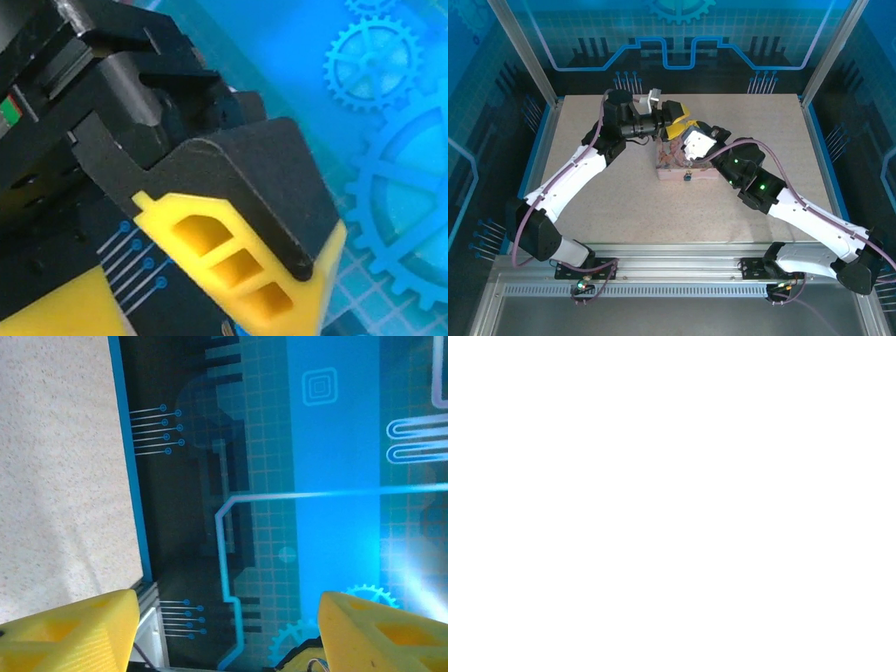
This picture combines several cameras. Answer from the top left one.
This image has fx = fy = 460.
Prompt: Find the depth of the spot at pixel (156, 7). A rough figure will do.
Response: The spot at pixel (156, 7) sits about 0.77m away.

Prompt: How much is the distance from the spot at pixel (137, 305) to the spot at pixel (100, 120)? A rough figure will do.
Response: Approximately 0.66m.

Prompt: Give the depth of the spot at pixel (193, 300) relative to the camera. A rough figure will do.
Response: Somewhere near 0.66m.

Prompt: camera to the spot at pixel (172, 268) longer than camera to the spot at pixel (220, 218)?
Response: Yes.

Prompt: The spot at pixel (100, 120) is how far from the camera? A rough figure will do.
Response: Roughly 0.09m.

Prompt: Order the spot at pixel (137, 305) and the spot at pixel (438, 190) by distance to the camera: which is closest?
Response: The spot at pixel (438, 190).

